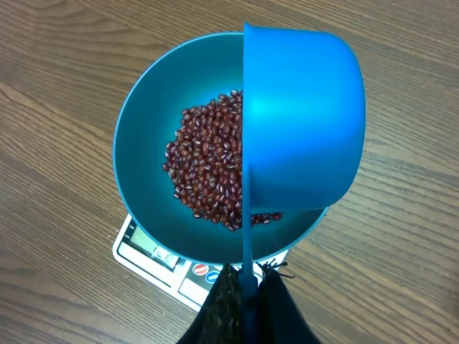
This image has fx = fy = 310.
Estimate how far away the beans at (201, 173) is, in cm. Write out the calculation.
Physical size ≈ 10.1 cm
Opposite edges: (201, 105), (201, 218)
Size in the image = 218 − 105 = 113 px
Depth = focal length × physical size ÷ size in the image = 310 × 10.1 ÷ 113 = 27.7 cm
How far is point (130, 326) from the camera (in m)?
0.311
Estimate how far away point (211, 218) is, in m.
0.262
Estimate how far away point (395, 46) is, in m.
0.321
